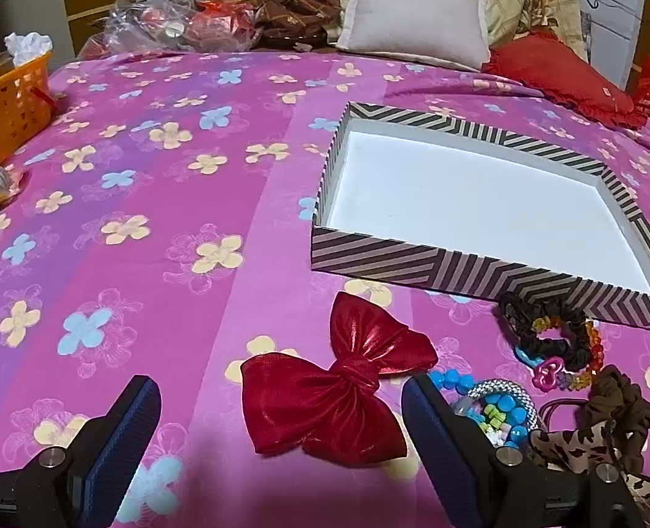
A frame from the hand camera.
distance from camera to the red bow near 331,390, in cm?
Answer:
Looks like 17.0 cm.
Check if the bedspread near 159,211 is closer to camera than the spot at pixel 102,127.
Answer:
Yes
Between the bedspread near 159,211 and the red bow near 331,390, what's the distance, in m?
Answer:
Straight line: 0.210 m.
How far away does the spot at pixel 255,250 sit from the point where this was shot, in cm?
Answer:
Estimated at 26.1 cm.
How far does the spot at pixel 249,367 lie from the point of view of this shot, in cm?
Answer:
Close to 16.8 cm.
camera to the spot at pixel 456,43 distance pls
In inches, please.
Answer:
It's about 31.4 in away.
